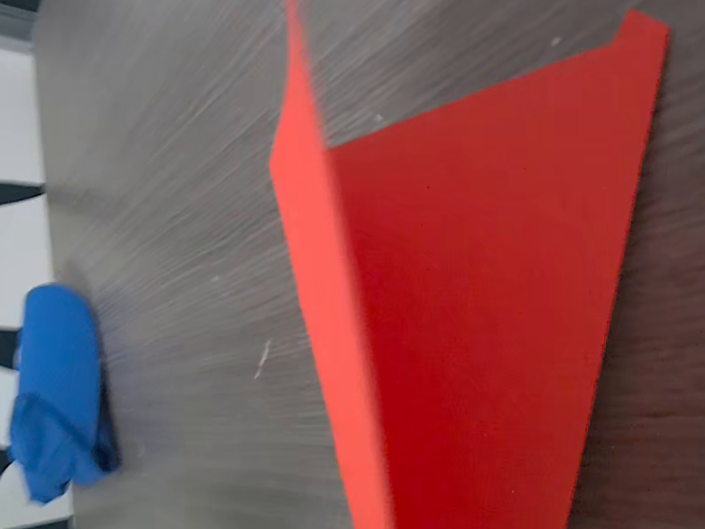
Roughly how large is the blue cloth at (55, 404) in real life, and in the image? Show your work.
Real span ≈ 15.1 cm
Opposite edges: (36, 288), (69, 484)
Apparent span = sqrt((69 - 36)^2 + (484 - 288)^2) = 199 px
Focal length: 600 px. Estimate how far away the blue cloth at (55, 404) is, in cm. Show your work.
Distance from the camera = focal length * real span / apparent span = 600 * 15.1 / 199 = 45.5 cm
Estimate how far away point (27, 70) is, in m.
0.629
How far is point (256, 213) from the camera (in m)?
0.247
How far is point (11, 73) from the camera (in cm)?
62.0
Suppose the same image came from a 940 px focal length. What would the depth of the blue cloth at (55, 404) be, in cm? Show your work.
Distance from the camera = focal length * real span / apparent span = 940 * 15.1 / 199 = 71.3 cm
